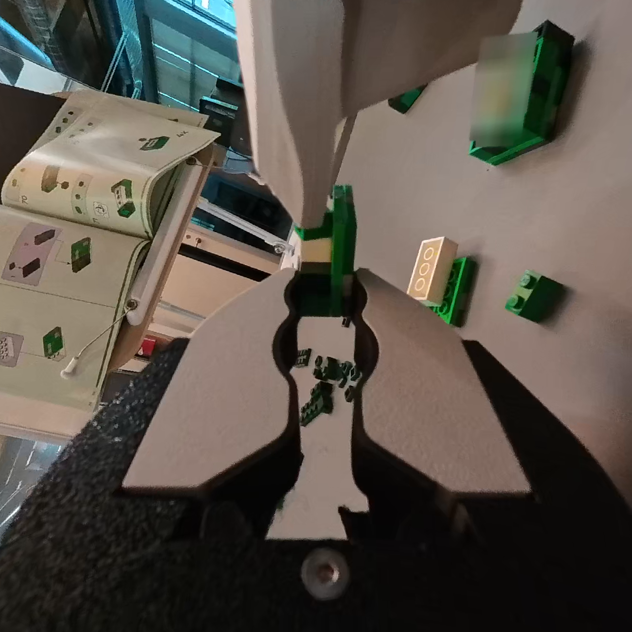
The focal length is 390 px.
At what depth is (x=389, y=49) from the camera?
0.250 feet

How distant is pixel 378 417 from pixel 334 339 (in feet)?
0.785

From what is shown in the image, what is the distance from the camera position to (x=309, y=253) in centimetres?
12.0

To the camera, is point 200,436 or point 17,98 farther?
point 17,98

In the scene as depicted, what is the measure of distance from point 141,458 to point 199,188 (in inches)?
18.26

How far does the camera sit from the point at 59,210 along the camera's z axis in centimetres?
42.8

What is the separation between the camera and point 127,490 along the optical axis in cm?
6.4

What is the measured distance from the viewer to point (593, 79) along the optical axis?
0.488ft

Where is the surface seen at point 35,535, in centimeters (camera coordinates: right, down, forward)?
(-4.0, 3.2, 5.9)

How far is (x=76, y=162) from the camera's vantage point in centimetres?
42.5

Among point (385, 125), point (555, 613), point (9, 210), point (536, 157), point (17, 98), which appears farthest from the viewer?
point (17, 98)

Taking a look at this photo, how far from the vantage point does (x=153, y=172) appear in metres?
0.402

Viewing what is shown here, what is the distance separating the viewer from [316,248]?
11.9 cm

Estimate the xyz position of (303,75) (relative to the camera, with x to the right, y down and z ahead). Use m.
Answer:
(-0.002, -0.044, 0.070)

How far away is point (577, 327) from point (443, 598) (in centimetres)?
10.7

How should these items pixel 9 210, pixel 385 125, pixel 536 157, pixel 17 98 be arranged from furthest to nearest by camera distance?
1. pixel 17 98
2. pixel 9 210
3. pixel 385 125
4. pixel 536 157

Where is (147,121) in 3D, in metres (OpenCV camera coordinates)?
(-0.210, -0.244, 0.484)

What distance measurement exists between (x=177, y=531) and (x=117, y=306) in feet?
1.283

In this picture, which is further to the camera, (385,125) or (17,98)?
(17,98)

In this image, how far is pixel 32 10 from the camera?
3413mm

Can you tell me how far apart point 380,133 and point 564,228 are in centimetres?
27.4

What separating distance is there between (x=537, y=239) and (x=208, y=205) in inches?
17.11
